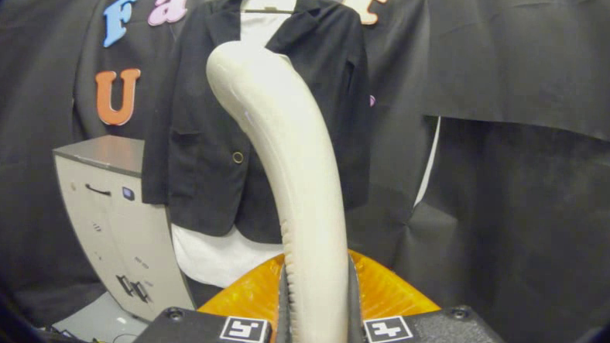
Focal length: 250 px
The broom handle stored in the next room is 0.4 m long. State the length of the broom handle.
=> 0.4 m
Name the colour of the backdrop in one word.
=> Black
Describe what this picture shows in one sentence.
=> A gripper holds up a long, curved, off-white object in front of a black jacket over a white garment, with a pale cabinet to the left and colourful letters on a dark backdrop.
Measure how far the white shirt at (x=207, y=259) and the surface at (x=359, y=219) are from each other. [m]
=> 0.693m or so.
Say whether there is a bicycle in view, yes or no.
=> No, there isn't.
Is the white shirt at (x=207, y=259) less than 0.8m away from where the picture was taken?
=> yes
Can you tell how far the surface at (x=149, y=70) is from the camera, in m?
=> 0.846m from the camera.
